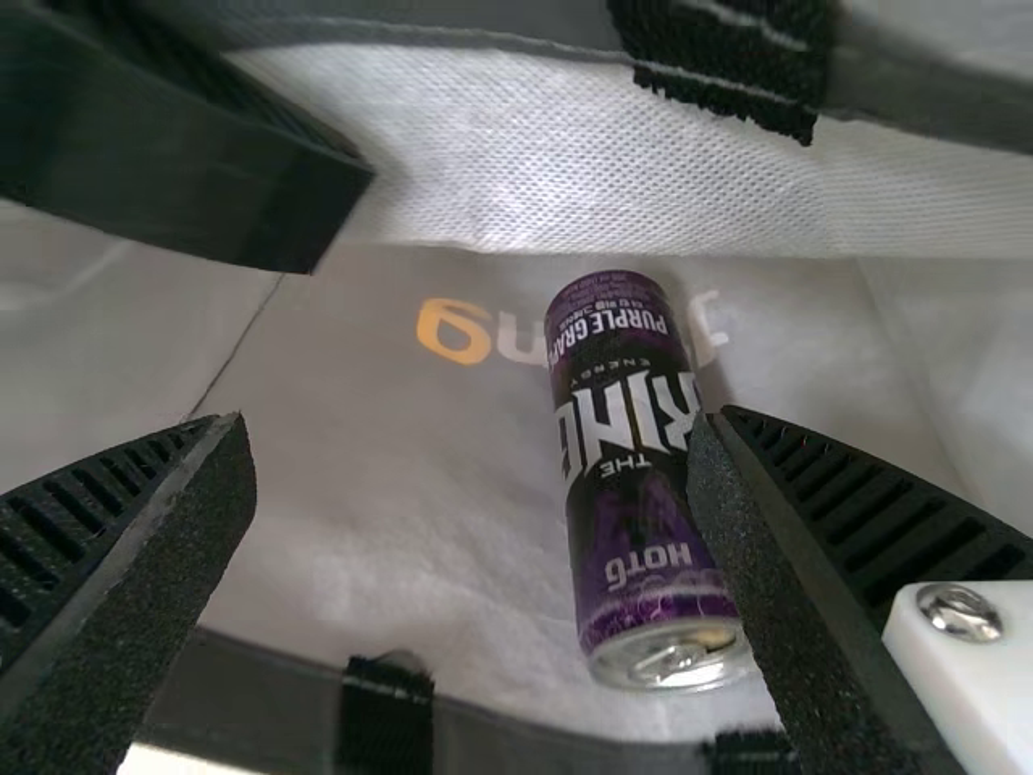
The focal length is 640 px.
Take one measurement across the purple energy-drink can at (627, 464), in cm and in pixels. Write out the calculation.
True span ≈ 16.5 cm
Endpoints: (589, 273), (672, 686)
Span in the image = sqrt((672 - 589)^2 + (686 - 273)^2) = 421 px
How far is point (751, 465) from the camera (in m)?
0.094
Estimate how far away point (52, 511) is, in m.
0.080
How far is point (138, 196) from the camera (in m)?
0.088
